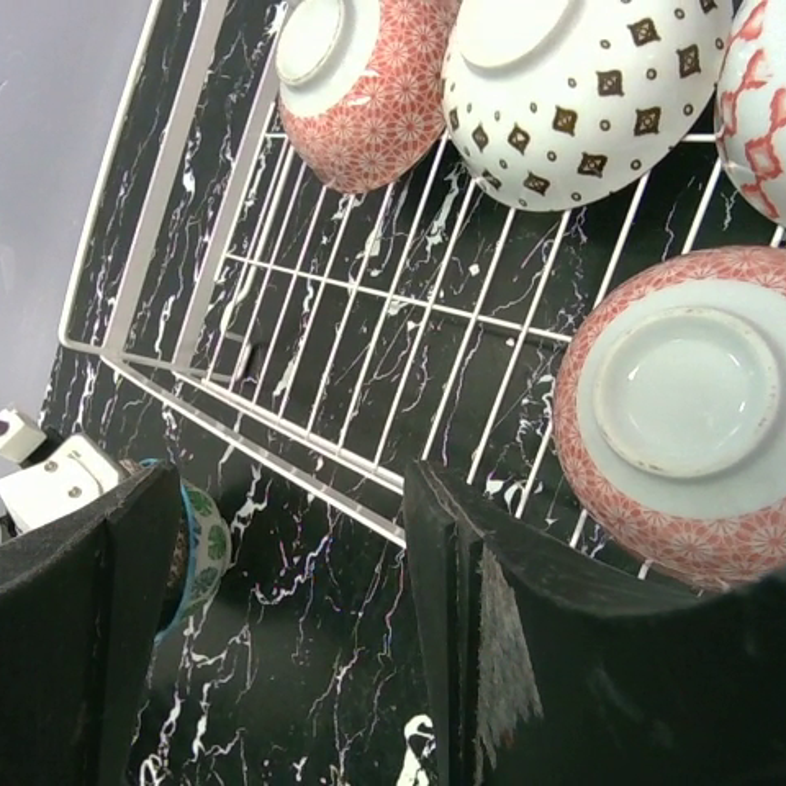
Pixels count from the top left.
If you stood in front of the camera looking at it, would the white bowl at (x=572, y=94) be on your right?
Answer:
No
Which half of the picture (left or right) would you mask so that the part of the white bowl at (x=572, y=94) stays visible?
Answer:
Left
